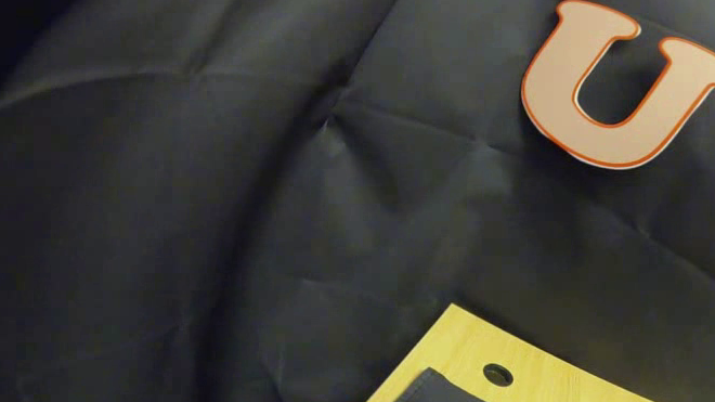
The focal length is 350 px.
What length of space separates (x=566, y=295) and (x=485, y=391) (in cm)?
26.5

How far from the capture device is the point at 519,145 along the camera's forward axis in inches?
22.36

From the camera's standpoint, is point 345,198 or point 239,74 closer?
point 239,74

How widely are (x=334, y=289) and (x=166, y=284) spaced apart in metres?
0.376

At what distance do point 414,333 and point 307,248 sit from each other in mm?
330

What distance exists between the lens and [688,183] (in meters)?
0.358

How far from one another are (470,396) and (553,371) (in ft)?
0.778

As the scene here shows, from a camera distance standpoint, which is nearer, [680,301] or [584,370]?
[680,301]

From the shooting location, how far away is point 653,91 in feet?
1.189

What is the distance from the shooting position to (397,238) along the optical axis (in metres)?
0.724

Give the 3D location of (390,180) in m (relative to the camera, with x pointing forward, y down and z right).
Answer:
(0.695, -0.047, 0.065)

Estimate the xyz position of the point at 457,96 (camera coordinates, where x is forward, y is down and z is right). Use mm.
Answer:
(601, -224, 168)

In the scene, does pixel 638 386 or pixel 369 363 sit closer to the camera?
pixel 638 386

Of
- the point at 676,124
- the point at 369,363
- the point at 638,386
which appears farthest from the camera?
the point at 369,363

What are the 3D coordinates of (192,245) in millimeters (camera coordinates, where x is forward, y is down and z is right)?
(576, 70, -303)

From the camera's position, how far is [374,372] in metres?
0.740

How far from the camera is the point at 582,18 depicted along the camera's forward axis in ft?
1.435

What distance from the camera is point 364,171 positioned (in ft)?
2.308

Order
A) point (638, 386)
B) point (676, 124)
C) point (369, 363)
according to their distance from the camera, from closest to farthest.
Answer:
1. point (676, 124)
2. point (638, 386)
3. point (369, 363)

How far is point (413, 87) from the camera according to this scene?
627 mm

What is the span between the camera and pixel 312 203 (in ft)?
2.352

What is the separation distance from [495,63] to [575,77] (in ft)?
0.483

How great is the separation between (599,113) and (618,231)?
0.768 ft
